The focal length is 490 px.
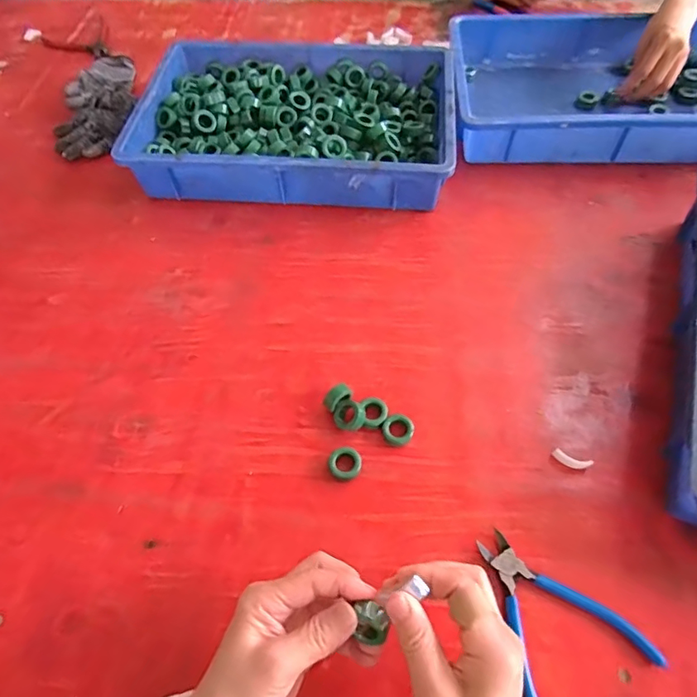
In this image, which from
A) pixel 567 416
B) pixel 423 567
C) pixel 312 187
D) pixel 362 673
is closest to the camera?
pixel 423 567

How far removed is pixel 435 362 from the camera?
53.2 cm

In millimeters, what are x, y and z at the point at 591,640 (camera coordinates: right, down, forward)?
(195, 234, 390)

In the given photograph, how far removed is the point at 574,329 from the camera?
0.545 m

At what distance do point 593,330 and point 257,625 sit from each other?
0.449 m

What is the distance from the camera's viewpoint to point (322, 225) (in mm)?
649

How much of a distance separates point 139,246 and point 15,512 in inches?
13.46

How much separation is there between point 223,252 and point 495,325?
34.9 cm

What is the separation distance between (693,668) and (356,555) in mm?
274

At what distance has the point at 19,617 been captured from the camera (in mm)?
409

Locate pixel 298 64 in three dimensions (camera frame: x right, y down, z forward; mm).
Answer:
(-78, -440, 756)

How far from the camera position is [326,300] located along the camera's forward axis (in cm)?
57.9

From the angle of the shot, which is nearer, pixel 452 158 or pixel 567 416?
pixel 567 416

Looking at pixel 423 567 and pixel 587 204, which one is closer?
pixel 423 567

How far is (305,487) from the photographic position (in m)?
0.459

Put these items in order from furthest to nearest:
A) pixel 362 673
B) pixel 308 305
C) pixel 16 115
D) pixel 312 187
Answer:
pixel 16 115, pixel 312 187, pixel 308 305, pixel 362 673

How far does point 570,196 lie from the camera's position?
672 millimetres

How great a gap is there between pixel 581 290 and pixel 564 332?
6.9 cm

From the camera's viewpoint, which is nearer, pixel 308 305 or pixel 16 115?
pixel 308 305

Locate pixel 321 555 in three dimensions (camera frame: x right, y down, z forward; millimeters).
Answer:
(-20, 151, 356)

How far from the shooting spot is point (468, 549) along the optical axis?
42.5cm

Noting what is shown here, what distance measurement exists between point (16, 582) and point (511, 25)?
98.2 centimetres

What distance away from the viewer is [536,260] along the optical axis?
0.605 meters
